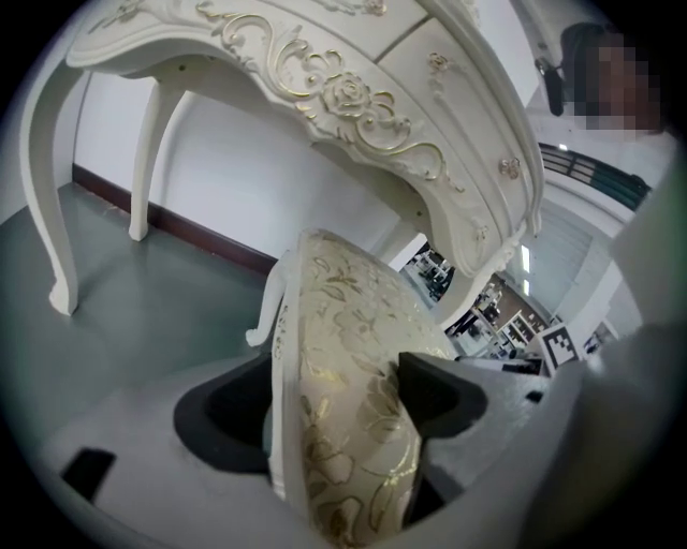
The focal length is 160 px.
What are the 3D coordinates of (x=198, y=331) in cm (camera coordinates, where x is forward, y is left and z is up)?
(37.2, 42.8, -17.0)

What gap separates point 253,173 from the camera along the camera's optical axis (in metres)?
0.446

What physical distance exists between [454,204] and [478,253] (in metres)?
0.109

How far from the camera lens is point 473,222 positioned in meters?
0.187

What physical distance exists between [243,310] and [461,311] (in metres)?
0.677

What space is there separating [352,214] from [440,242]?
42.3cm

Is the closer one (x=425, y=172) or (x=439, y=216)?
(x=425, y=172)

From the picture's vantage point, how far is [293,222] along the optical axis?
0.584 m

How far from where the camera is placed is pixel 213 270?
0.540 metres

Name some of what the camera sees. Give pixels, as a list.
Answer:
- stool [345, 354]

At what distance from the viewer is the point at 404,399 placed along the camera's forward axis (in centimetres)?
7.4

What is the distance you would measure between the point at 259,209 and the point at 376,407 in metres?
0.638

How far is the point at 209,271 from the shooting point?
52.7 cm

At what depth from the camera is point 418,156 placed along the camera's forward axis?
0.135m

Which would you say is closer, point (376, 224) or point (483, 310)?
point (376, 224)

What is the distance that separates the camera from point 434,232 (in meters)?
0.237

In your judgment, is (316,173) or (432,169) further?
(316,173)

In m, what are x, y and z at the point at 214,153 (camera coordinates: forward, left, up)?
(0.370, 0.418, 0.396)
